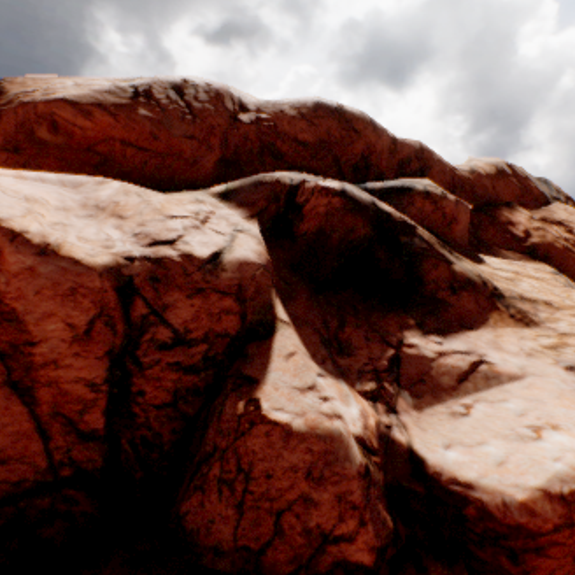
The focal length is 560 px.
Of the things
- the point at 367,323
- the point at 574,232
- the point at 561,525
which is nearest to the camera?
the point at 561,525

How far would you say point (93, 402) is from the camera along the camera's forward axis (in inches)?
590

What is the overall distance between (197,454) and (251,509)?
2.33 metres

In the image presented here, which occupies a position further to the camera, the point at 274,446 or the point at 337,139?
the point at 337,139

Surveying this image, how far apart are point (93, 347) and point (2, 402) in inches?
102

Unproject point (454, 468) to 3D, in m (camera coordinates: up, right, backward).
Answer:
(-4.54, 4.19, -14.12)

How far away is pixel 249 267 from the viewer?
1704 centimetres

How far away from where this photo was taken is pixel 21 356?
14217 mm

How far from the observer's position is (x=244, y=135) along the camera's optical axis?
993 inches

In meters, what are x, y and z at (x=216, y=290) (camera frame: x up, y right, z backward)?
(-0.07, -2.08, -16.34)

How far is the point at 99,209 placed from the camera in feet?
58.8

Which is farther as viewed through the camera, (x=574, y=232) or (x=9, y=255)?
(x=574, y=232)

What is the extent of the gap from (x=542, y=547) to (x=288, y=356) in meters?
7.51

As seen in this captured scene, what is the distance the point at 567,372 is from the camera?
57.3ft

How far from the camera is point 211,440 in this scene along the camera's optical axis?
14.4 meters

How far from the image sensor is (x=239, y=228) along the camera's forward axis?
19421 mm

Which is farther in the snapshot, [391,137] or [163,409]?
[391,137]

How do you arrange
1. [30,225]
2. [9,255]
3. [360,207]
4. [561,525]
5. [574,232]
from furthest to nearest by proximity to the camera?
[574,232]
[360,207]
[30,225]
[9,255]
[561,525]

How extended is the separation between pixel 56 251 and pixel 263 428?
23.0 feet

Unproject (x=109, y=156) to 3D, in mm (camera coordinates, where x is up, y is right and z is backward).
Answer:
(5546, -7543, -23673)

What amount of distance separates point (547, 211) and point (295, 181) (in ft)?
62.6

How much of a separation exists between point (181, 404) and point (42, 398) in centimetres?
358

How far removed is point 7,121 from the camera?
23.8 meters
